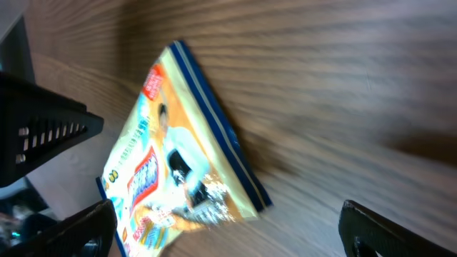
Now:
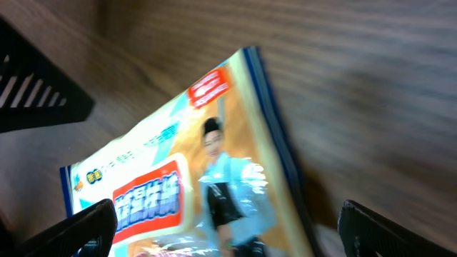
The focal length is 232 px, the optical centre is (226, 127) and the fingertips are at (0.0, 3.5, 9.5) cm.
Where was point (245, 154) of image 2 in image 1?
[180, 122]
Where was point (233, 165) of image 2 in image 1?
[175, 133]
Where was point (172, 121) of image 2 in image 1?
[141, 115]
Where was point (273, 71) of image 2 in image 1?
[197, 54]
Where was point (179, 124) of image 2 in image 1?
[146, 116]
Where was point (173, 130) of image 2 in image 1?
[144, 123]
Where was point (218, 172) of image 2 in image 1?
[170, 143]
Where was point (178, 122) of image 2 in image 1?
[145, 115]
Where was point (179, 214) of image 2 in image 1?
[157, 182]
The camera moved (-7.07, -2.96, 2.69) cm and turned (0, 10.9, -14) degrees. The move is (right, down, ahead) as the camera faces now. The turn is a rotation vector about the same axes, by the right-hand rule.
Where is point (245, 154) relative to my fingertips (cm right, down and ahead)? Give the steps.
Same point in image 1: (180, 122)
Lens distortion: small
With the camera's turn undone = (180, 122) rotated by (0, -10.9, 14) degrees = (135, 105)
Disparity in x = 135 - 245 = -110 px
Pixels from centre = 135 - 226 = -91 px
Depth = (focal length * move right - pixels from centre * move ahead) / disparity = (232 * (-7.07) - (-91) * 2.69) / (-110) = (-1640.24 - (-244.79)) / (-110) = -1395.45 / (-110) = 12.7 cm
Right of the camera = (x - centre x) * depth / focal length = (245 - 226) * 12.7 / 232 = 1.0 cm
Down from the camera = (y - centre y) * depth / focal length = (154 - 127) * 12.7 / 232 = 1.5 cm
From the fingertips = (right, down, depth) - fingertips = (1.0, 1.5, 12.7) - (0.0, 3.5, 9.5) = (1.0, -2.0, 3.2) cm
Between the fingers? no
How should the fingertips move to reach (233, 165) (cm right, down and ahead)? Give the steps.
Same point in image 1: (175, 133)
Lens distortion: small
With the camera's turn undone = (175, 133) rotated by (0, -10.9, 14) degrees = (127, 114)
Disparity in x = 127 - 233 = -106 px
Pixels from centre = 127 - 226 = -99 px
Depth = (focal length * move right - pixels from centre * move ahead) / disparity = (232 * (-7.07) - (-99) * 2.69) / (-106) = (-1640.24 - (-266.31)) / (-106) = -1373.93 / (-106) = 13.0 cm
Right of the camera = (x - centre x) * depth / focal length = (233 - 226) * 13.0 / 232 = 0.4 cm
Down from the camera = (y - centre y) * depth / focal length = (165 - 127) * 13.0 / 232 = 2.1 cm
From the fingertips = (right, down, depth) - fingertips = (0.4, 2.1, 13.0) - (0.0, 3.5, 9.5) = (0.4, -1.4, 3.5) cm
Between the fingers? no
